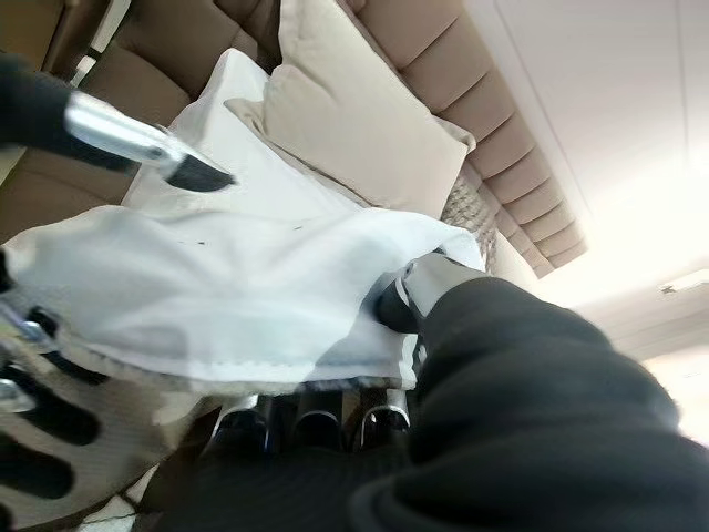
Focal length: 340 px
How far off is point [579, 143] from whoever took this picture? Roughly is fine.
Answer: 1.4 m
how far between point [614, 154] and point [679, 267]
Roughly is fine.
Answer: 1.4 m
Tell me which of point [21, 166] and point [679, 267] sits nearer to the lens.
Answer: point [21, 166]
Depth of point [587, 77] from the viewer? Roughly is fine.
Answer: 1.2 m
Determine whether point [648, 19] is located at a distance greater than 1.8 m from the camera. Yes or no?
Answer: no
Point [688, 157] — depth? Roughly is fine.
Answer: 1.5 m
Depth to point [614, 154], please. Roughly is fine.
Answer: 1.5 m
